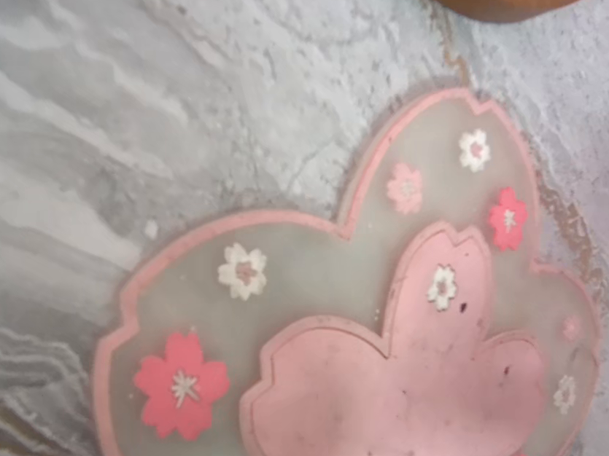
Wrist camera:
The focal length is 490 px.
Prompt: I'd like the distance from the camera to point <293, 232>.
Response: It's about 10.0 centimeters away.

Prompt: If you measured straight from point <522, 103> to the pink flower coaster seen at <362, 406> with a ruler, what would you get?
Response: About 8.5 centimeters apart.

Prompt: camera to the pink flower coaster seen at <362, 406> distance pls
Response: About 11.0 centimeters from the camera.

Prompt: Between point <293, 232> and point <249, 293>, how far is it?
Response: Approximately 1.5 centimeters.

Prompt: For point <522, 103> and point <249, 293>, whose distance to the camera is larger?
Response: Probably point <522, 103>.

